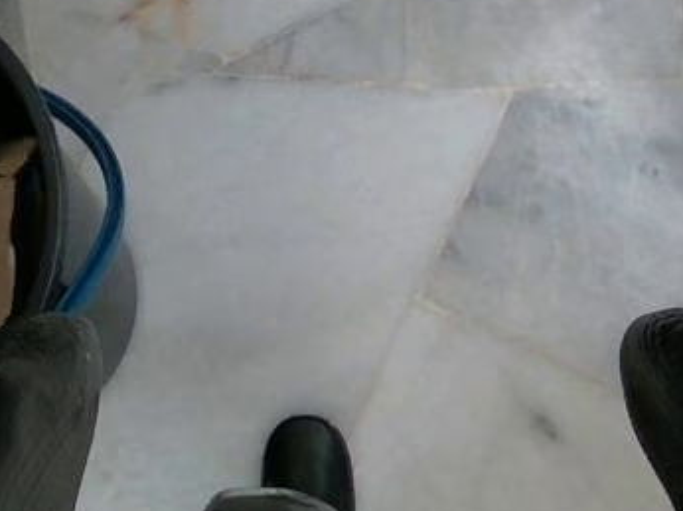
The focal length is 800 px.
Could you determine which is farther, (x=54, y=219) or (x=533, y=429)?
(x=533, y=429)

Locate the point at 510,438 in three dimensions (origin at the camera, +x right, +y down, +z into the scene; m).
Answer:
(0.131, 0.145, 0.648)

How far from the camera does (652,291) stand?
2.196ft

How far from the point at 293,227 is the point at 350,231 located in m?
0.047

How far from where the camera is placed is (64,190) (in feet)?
1.490

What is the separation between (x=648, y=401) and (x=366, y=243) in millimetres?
565

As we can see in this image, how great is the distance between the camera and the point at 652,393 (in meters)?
0.099

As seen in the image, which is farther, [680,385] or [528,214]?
[528,214]

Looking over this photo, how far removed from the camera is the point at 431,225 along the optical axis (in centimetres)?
66.9

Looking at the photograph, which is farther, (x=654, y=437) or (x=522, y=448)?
(x=522, y=448)

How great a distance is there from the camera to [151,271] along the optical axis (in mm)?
656

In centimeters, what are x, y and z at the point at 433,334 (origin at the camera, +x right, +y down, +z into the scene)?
(7.2, 6.3, 65.7)

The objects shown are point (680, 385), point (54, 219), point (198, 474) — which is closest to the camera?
point (680, 385)

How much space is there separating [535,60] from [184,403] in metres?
0.403

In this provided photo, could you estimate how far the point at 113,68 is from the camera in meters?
0.681

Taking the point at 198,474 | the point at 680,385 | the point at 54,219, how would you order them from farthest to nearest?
the point at 198,474 > the point at 54,219 > the point at 680,385

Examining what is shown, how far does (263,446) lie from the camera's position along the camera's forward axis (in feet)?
2.102

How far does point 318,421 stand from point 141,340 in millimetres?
160

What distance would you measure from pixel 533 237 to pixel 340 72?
0.686ft

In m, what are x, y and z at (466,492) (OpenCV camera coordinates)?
(0.096, 0.186, 0.641)

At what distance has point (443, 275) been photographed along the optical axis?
2.178 ft

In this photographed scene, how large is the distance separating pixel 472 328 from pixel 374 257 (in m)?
0.097

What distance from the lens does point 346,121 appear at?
0.677 metres
